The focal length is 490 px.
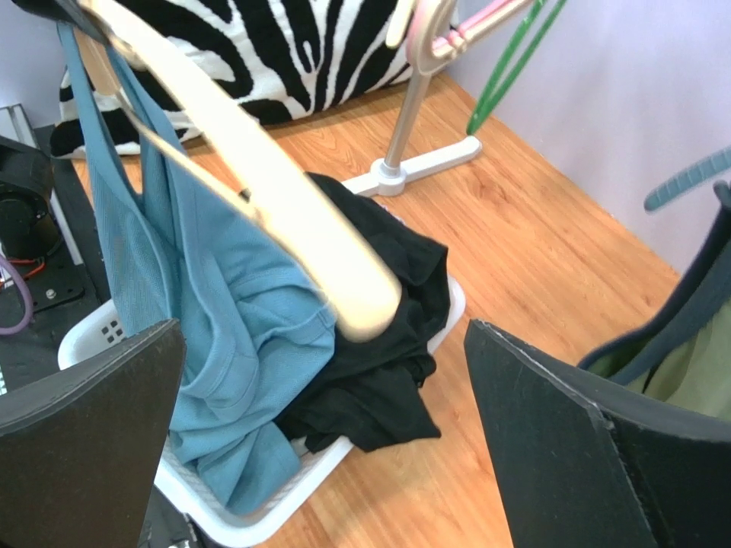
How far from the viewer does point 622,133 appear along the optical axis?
75.7 cm

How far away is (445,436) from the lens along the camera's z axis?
0.556 m

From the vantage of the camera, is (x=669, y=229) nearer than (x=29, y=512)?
No

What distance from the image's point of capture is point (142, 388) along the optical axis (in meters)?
0.112

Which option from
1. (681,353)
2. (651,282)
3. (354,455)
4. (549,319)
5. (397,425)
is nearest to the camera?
(681,353)

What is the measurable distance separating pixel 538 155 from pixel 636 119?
175 millimetres

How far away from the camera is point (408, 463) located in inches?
20.88

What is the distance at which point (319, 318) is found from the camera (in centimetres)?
42.5

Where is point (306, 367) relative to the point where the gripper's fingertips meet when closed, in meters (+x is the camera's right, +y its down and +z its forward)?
(-0.039, 0.064, 0.274)

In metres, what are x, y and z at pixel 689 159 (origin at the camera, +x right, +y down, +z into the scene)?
(0.437, -0.155, 0.695)

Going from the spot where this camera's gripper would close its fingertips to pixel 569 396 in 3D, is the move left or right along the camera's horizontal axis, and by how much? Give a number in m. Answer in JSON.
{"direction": "right", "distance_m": 0.048}

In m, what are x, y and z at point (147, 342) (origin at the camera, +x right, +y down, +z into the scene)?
(-0.054, 0.017, 0.117)

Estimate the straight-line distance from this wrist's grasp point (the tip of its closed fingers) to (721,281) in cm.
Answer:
27.3

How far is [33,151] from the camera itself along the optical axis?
20.32 inches

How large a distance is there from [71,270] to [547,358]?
621 mm

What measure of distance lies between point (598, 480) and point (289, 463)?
41.0 cm

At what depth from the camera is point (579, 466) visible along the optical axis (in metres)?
0.086

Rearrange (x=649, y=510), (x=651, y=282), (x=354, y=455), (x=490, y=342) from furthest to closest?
(x=651, y=282) > (x=354, y=455) > (x=490, y=342) > (x=649, y=510)

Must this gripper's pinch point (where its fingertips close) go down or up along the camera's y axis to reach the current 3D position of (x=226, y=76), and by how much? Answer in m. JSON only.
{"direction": "up", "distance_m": 0.302}

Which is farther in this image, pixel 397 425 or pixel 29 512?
pixel 397 425

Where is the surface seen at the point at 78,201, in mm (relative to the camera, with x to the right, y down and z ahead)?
(-405, -103, 660)

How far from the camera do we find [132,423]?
4.16 inches

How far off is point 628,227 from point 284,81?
586 mm

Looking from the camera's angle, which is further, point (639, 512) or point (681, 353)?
point (681, 353)

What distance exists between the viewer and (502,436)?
12.3 cm

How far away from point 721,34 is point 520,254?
13.66 inches

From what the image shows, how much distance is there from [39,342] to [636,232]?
851 millimetres
